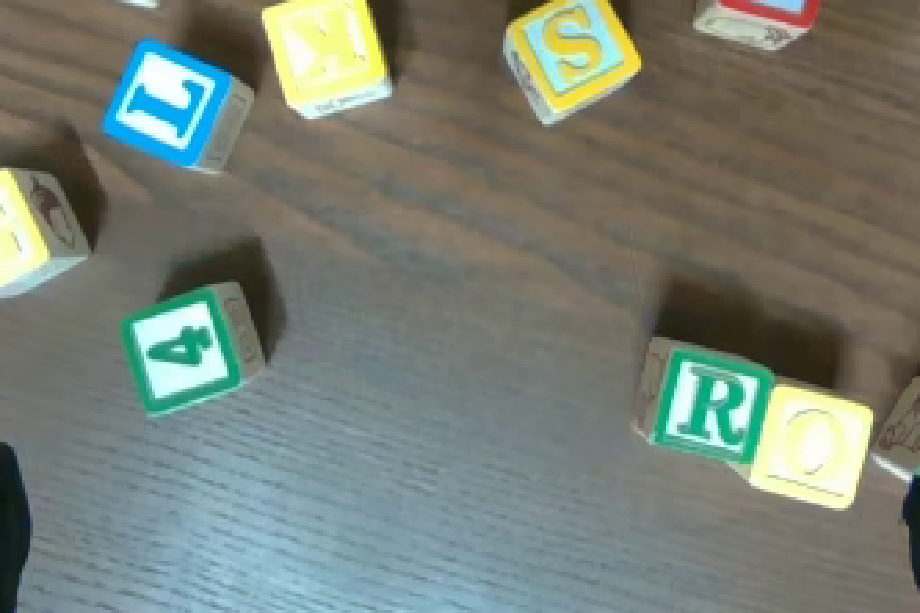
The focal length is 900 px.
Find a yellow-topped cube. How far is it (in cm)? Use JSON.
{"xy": [567, 48], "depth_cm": 25.9}
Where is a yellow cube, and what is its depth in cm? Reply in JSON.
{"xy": [321, 28], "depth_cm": 26.0}
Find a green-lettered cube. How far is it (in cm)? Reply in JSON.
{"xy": [192, 341], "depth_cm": 25.4}
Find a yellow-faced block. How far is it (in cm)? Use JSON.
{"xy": [819, 423], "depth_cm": 25.1}
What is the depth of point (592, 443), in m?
0.281
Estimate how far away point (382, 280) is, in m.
0.285
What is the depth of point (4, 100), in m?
0.290
